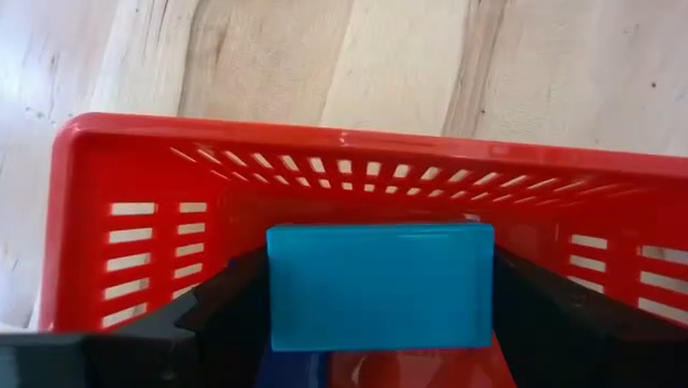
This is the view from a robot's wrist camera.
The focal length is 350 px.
As far as I can tell, pixel <499, 82> is 125 millimeters from the camera.
The 3D distance between pixel <547, 70> and pixel <545, 279> comes to 83 millimeters.
Of pixel <545, 279> and pixel <620, 38>, the camera is closer to pixel <545, 279>.
In the depth comparison of pixel <420, 282> and pixel <547, 70>, the closer one is pixel <420, 282>.
From the viewpoint of this photo, pixel <284, 230> is 90 millimeters away.
The distance from pixel <301, 130> to pixel <499, 82> is 89 millimeters.
